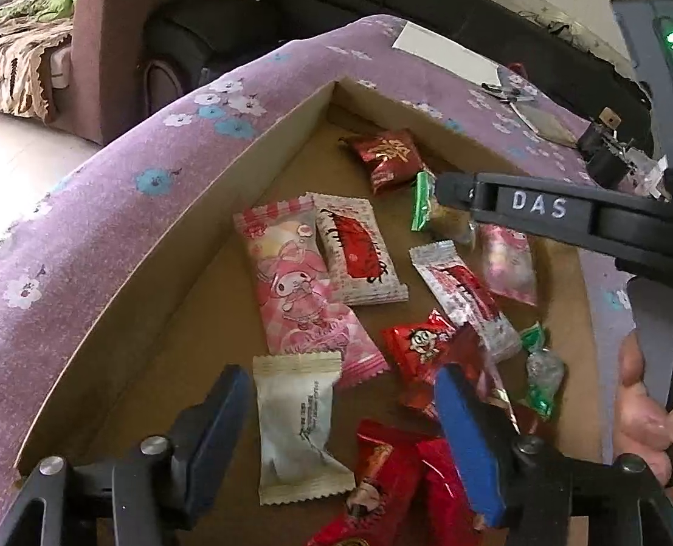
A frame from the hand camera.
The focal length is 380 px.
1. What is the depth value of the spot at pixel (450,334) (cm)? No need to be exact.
About 16 cm
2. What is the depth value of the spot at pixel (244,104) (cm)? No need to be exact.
About 24 cm
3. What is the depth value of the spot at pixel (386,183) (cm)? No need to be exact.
About 22 cm
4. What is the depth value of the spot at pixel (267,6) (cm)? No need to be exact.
About 119 cm
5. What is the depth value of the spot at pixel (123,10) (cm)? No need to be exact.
About 80 cm
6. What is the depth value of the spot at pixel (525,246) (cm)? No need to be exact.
About 22 cm
